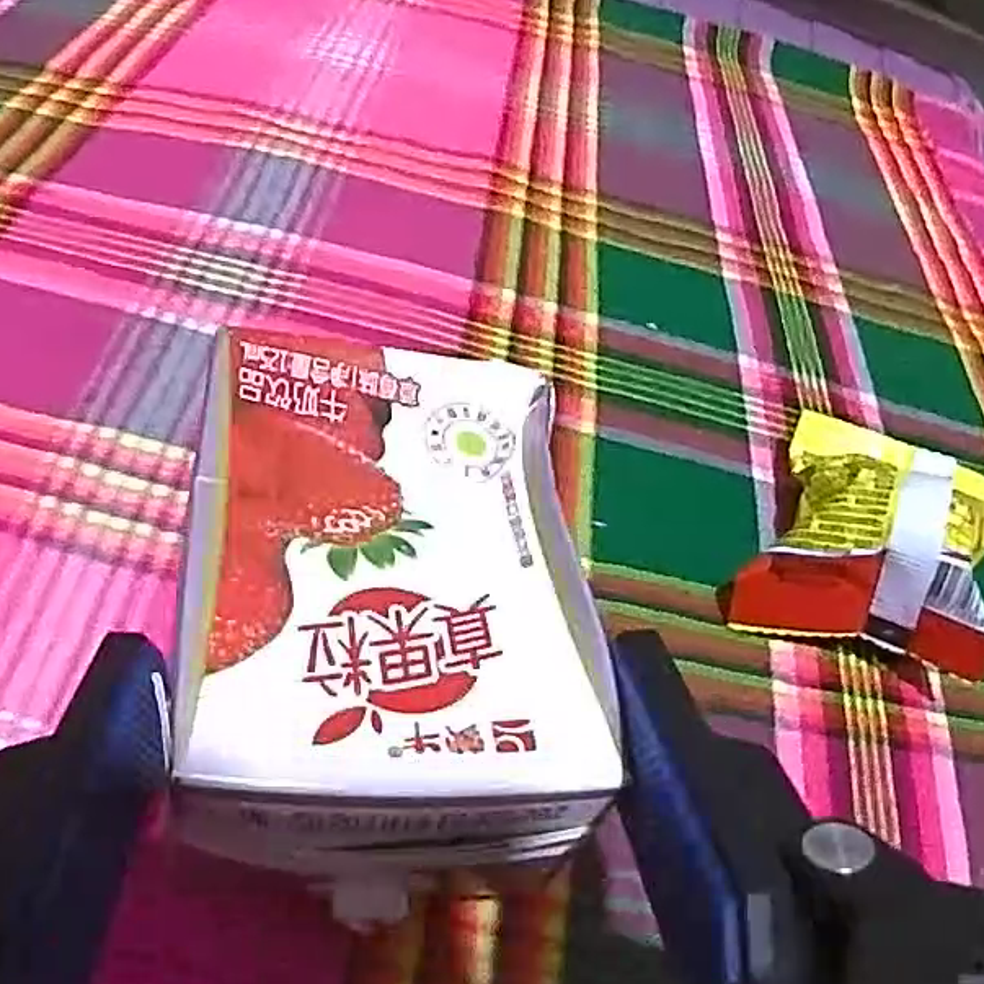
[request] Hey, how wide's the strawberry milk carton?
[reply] 4.9 centimetres.
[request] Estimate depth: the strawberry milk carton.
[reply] 11.3 centimetres.
